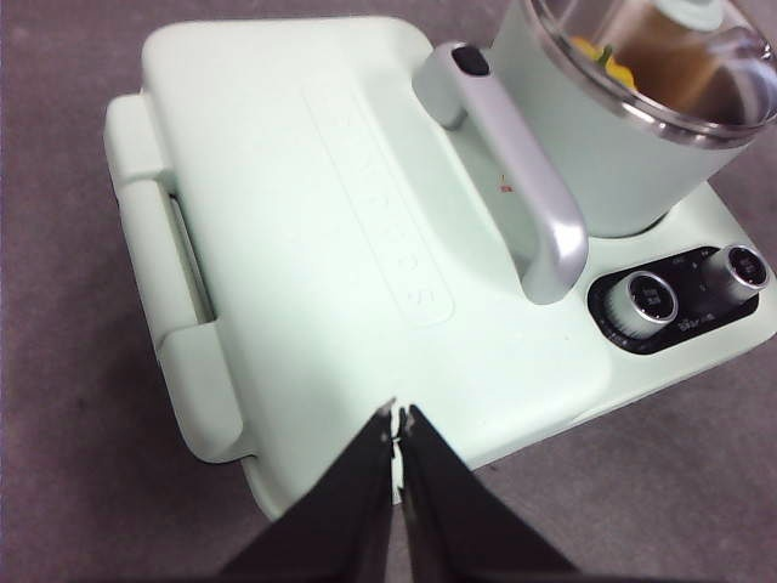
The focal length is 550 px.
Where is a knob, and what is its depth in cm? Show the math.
Location: (640, 304)
Endpoints: (617, 329), (665, 281)
Size in the image = √((665 − 617)² + (329 − 281)²) = 68 px
Physical size ≈ 3.7 cm
Distance = focal length × physical size / size in the image = 550 × 3.7 / 68 = 29.9 cm
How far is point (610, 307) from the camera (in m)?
0.309
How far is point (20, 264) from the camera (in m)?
0.293
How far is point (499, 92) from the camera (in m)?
0.267
